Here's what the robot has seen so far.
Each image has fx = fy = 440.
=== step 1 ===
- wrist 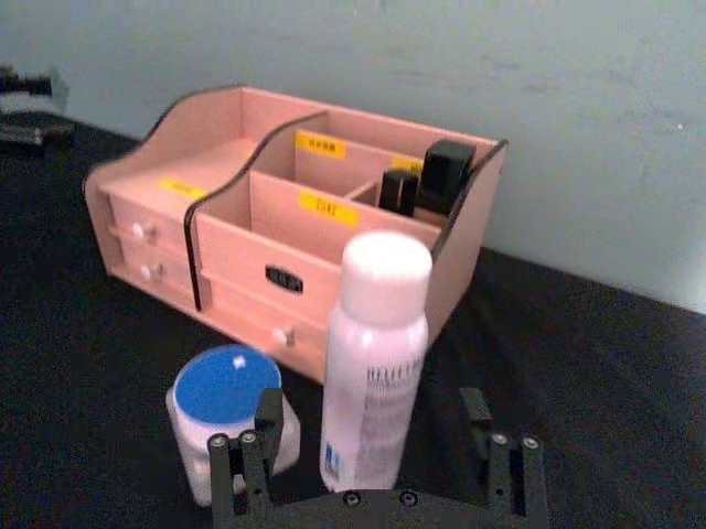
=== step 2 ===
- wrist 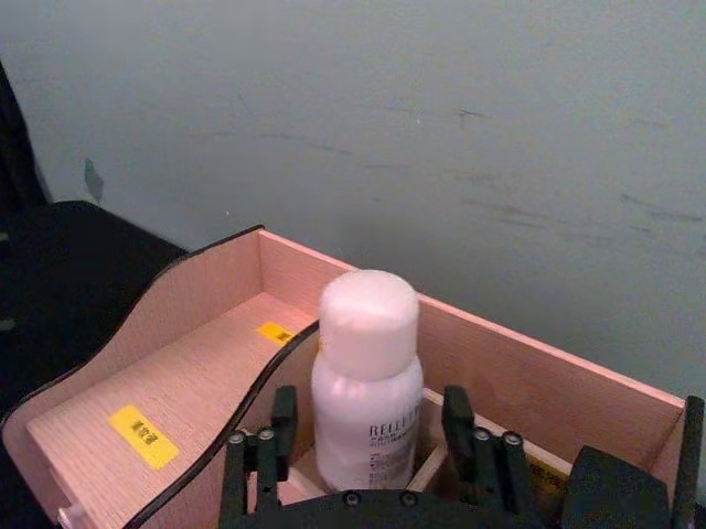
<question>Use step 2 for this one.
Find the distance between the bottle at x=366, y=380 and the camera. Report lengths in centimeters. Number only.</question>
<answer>15.3</answer>
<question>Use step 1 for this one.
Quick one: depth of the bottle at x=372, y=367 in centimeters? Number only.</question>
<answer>17.5</answer>
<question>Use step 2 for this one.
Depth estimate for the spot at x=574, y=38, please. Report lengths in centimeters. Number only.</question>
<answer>23.4</answer>
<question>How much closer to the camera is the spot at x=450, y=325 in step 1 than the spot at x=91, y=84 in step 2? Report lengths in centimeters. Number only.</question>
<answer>21.6</answer>
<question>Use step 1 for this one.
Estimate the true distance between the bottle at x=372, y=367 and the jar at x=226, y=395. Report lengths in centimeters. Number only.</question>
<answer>8.7</answer>
